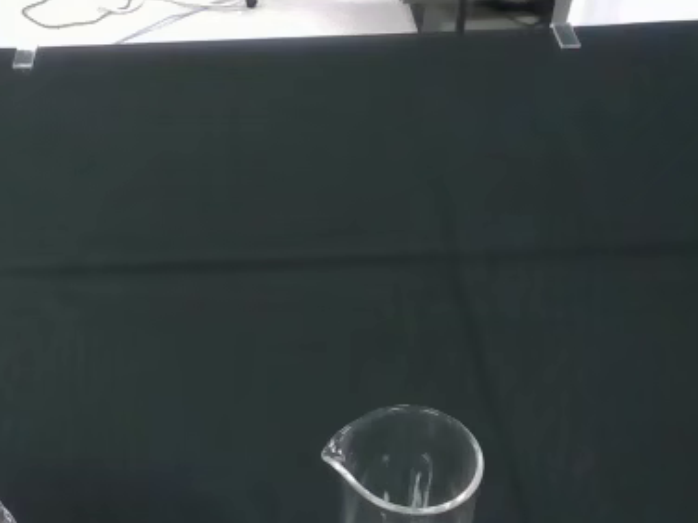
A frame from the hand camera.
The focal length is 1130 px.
Query: How far does the camera sit from the spot at <231, 156>? Tell me briefly.
Result: 91.0 cm, roughly.
Query: What distance is the surface at <104, 182> from the camera at? Tell me briefly.
Result: Roughly 87.7 cm from the viewpoint.
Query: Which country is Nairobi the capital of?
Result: Kenya
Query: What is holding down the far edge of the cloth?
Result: Two clips or pieces of tape hold the cloth's far edge.
Query: Is the surface at <388, 520> less than 100 cm out from the lens?
Result: yes
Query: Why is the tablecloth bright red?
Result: The cloth isn't red; it's a very dark, greenish black.
Query: Where along the depth axis is the surface at <162, 280>, counting from the camera? Tell me briefly.
Result: Looks like 78.3 cm.
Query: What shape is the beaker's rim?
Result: The beaker's rim is round, with a pointed pouring spout on one side.
